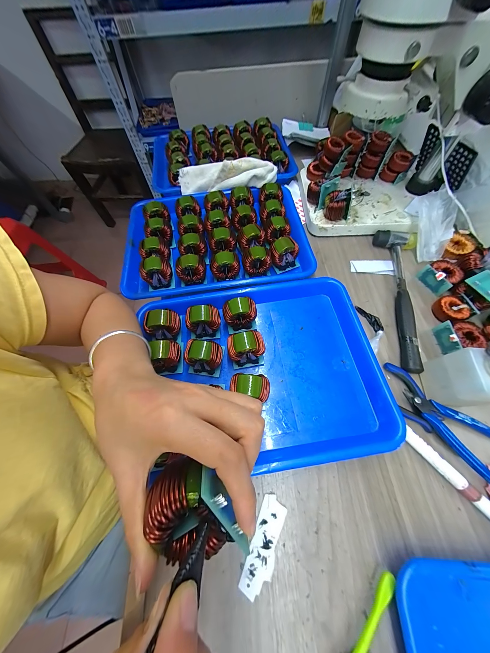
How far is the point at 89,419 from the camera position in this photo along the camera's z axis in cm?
27.1

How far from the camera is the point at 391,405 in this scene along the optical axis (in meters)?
0.255

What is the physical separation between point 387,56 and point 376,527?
0.558 m

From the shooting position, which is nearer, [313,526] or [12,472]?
[12,472]

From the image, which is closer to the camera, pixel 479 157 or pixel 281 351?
pixel 281 351

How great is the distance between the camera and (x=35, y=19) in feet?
3.750

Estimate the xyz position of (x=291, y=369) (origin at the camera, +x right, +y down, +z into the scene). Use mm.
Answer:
(68, 63, 305)

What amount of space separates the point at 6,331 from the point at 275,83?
30.58 inches

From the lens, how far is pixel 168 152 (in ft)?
1.623

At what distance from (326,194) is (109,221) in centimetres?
179.0

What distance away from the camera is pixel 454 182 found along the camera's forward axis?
1.360 ft

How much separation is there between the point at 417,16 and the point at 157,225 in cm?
40.6

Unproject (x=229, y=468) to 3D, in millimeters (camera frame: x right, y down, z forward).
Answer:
(-8, 69, 102)

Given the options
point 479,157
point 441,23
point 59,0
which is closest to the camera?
point 441,23

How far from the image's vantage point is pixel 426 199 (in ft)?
1.188

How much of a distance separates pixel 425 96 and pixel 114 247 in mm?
1860

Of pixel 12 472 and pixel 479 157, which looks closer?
pixel 12 472

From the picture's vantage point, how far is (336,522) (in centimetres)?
23.2

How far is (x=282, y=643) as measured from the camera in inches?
7.70

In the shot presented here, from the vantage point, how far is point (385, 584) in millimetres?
198

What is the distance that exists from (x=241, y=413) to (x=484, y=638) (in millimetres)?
331

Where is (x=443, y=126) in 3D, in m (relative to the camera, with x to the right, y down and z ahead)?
(0.322, -0.324, 0.341)

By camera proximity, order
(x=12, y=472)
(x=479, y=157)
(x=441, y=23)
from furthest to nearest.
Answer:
1. (x=479, y=157)
2. (x=441, y=23)
3. (x=12, y=472)
